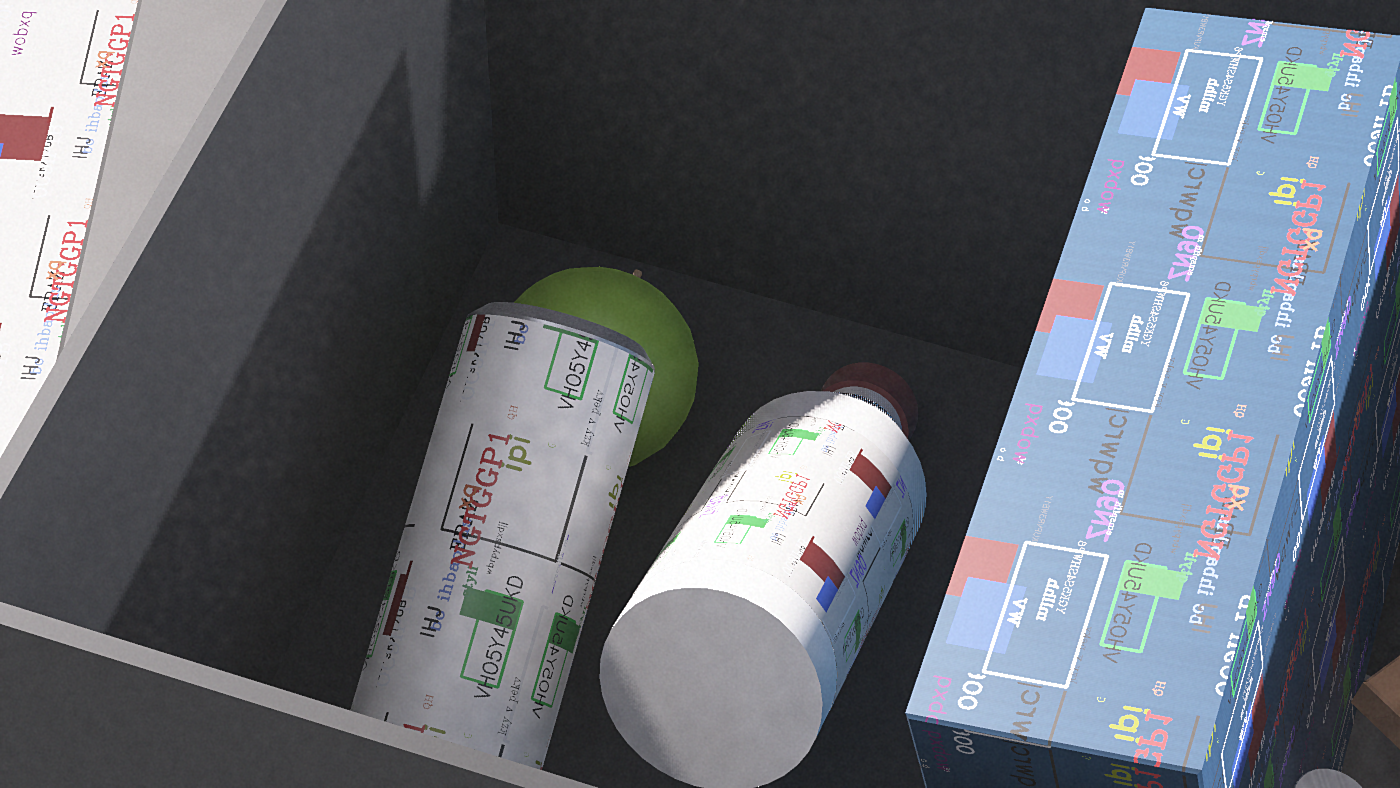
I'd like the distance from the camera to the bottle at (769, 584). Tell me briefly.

The camera is 791 mm from the bottle at (769, 584).

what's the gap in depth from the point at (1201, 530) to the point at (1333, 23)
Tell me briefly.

Just about 125 mm.

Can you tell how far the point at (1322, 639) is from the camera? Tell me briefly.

It's roughly 781 mm from the lens.

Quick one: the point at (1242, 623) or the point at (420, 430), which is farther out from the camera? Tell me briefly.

The farther one is the point at (420, 430).

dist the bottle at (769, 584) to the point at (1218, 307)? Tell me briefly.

It comes to 138 mm.

